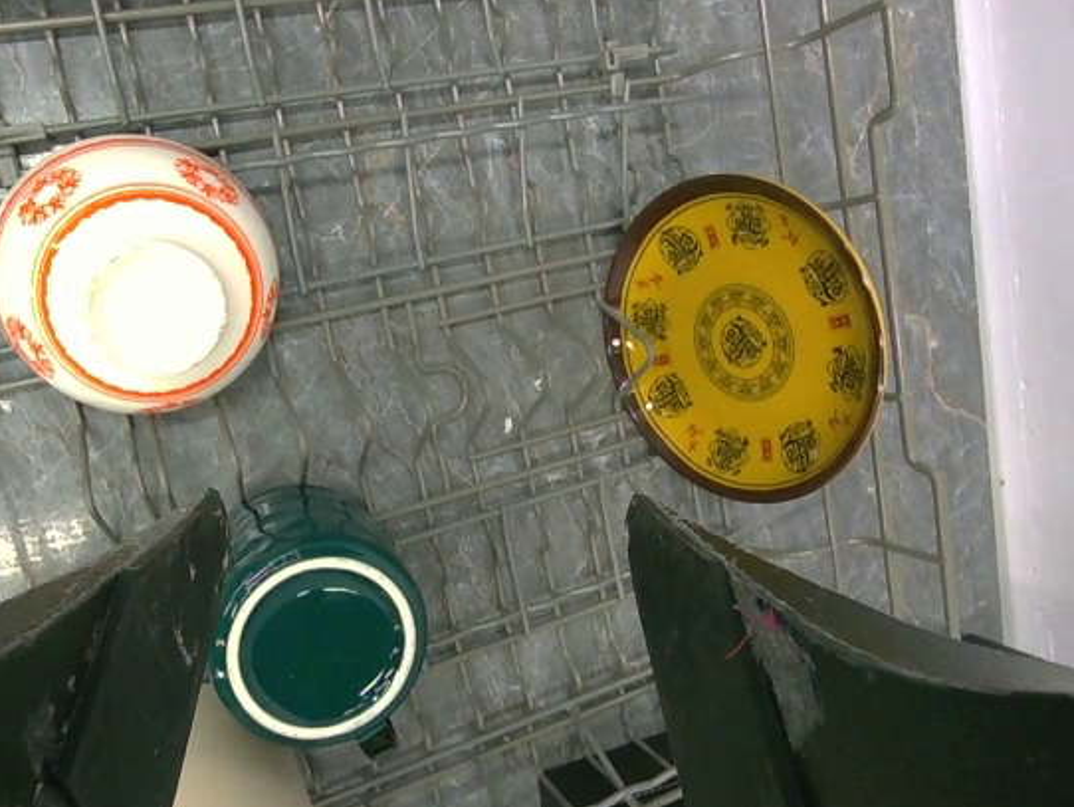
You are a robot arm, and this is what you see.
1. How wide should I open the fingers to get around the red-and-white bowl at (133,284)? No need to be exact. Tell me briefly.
Around 4 inches, I'd say.
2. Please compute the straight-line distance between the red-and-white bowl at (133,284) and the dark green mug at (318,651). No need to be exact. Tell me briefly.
Roughly 6 inches.
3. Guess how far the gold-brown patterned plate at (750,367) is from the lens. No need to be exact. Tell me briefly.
The gold-brown patterned plate at (750,367) sits about 14 inches away.
